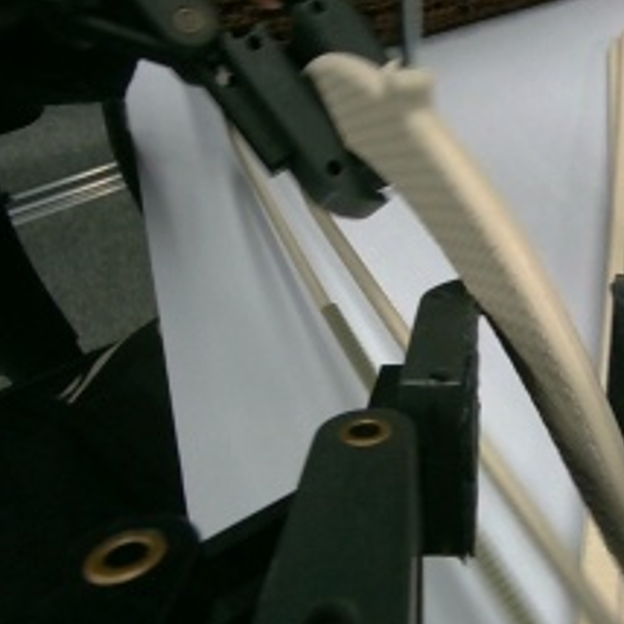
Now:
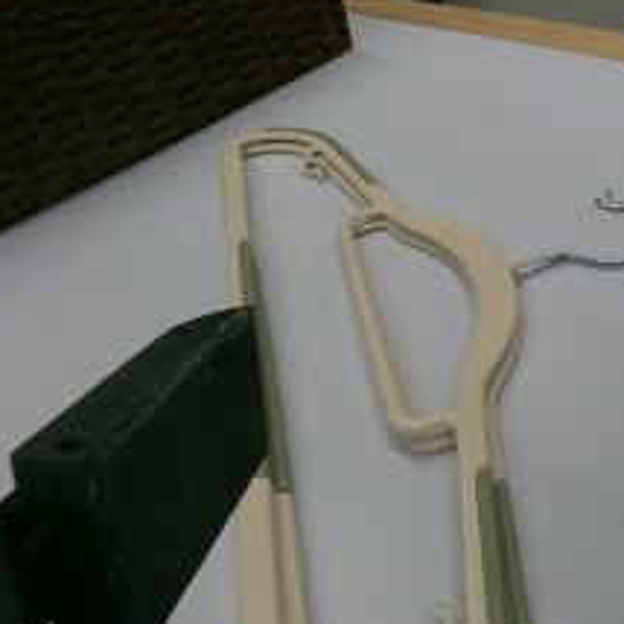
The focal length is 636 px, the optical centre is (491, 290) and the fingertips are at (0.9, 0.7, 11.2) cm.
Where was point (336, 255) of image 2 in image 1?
out of view
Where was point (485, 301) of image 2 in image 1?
out of view
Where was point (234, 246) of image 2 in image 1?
[623, 193]
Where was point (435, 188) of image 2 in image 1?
out of view
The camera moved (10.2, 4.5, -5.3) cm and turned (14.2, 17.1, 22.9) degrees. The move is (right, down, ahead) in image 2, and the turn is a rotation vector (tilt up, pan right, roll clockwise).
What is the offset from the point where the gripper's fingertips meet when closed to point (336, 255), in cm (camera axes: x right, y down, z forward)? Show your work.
In image 1: out of view, so can't triangulate
Depth by eye ≈ 33.3 cm
Right of the camera = (x - centre x) × depth / focal length = (336 - 491) × 33.3 / 636 = -8.1 cm
Down from the camera = (y - centre y) × depth / focal length = (255 - 290) × 33.3 / 636 = -1.8 cm
From the fingertips = (right, down, depth) - fingertips = (-8.1, -1.8, 33.3) - (0.9, 0.7, 11.2) = (-9.0, -2.5, 22.1) cm
Between the fingers? no
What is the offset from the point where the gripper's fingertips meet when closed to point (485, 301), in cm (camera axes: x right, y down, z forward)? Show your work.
In image 1: out of view, so can't triangulate
Depth by eye ≈ 28.2 cm
Right of the camera = (x - centre x) × depth / focal length = (485 - 491) × 28.2 / 636 = -0.3 cm
Down from the camera = (y - centre y) × depth / focal length = (301 - 290) × 28.2 / 636 = 0.5 cm
From the fingertips = (right, down, depth) - fingertips = (-0.3, 0.5, 28.2) - (0.9, 0.7, 11.2) = (-1.2, -0.2, 17.0) cm
Between the fingers? no
